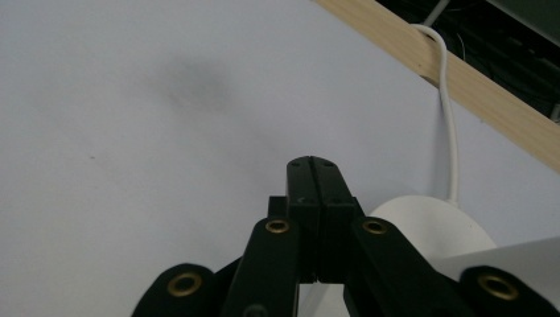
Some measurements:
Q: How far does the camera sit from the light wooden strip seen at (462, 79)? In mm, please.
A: Around 293 mm.
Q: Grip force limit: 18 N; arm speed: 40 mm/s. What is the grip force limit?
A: 18 N
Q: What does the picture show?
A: A black two-fingered gripper hangs over a pale surface, with a white round-based object, a white cable and a light wooden strip nearby.
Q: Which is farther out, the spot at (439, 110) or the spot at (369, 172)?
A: The spot at (439, 110).
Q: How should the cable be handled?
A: Grip it gently and avoid pulling or sharply bending it.
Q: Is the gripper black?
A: Yes, it's black.
